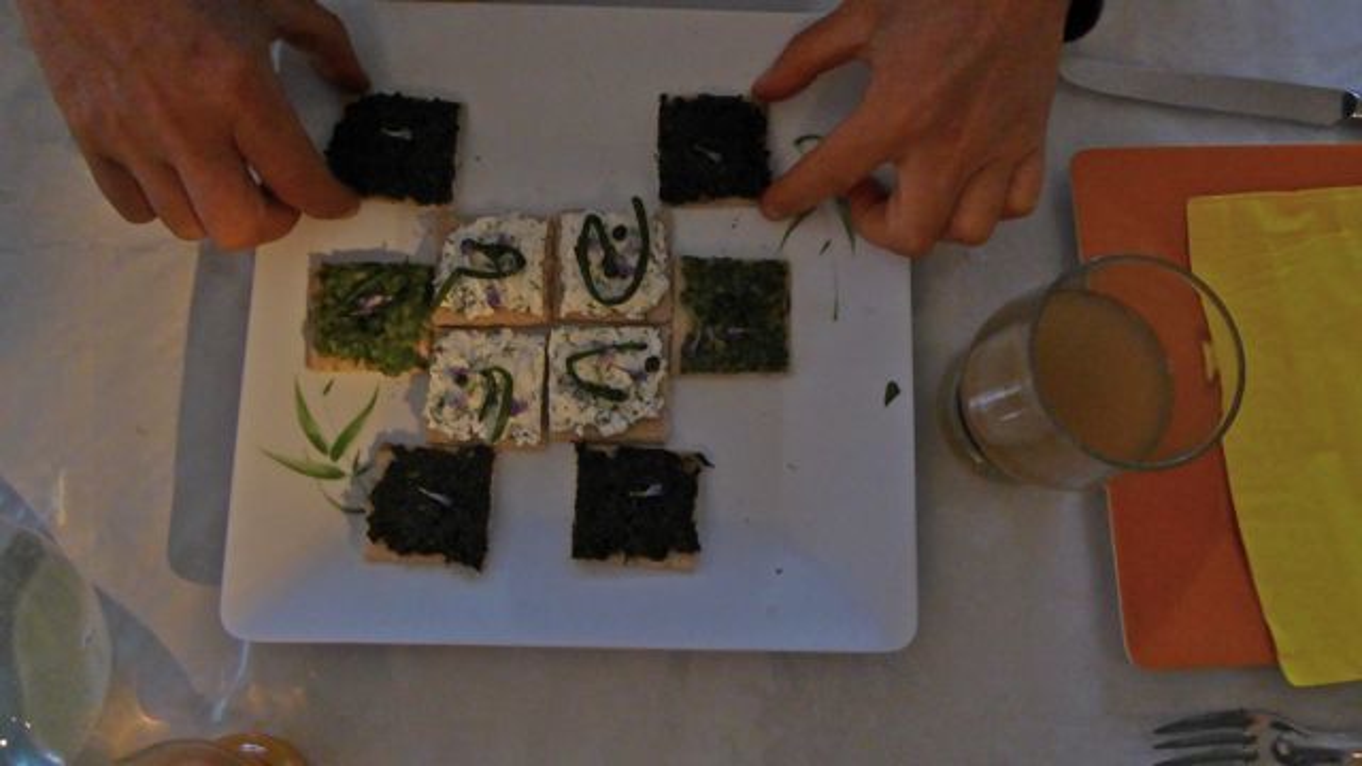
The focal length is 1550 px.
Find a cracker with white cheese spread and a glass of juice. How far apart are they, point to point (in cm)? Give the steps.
Cracker with white cheese spread: at (609, 384), depth: about 62.7 cm
Glass of juice: at (1099, 375), depth: about 58.7 cm
Gap across the image: about 18.8 cm
Depth gap = 62.7 - 58.7 = 4.0 cm
Total distance = sqrt(gap across the image^2 + depth gap^2) = sqrt(18.8^2 + 4.0^2) = 19.2 cm
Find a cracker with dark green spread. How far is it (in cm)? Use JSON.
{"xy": [396, 147], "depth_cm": 64.8}
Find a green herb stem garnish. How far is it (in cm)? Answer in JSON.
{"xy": [611, 256], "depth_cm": 63.8}
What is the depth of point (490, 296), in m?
0.64
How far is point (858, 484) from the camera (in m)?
0.62
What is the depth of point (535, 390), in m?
0.63
